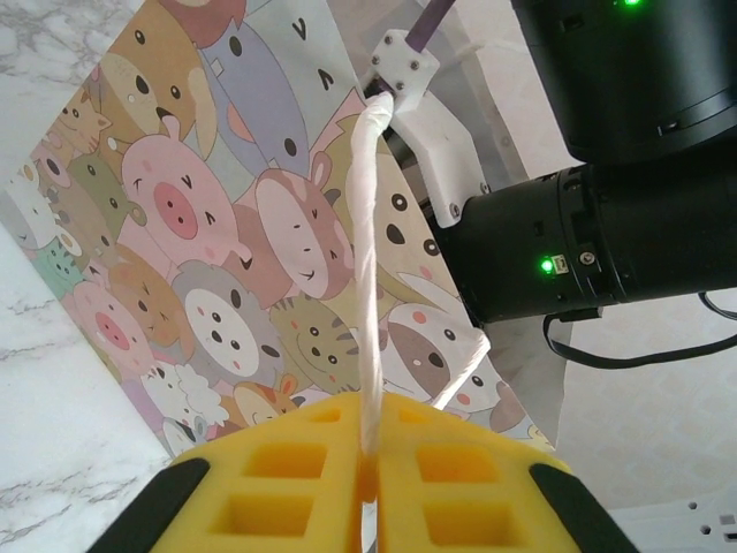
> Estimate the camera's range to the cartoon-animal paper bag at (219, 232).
about 19.4 cm
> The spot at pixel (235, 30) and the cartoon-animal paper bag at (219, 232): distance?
about 8.1 cm
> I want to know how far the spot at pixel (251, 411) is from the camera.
about 24.2 cm
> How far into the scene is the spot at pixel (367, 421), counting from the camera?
about 7.8 cm
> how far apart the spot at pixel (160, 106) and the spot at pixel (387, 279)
about 11.2 cm
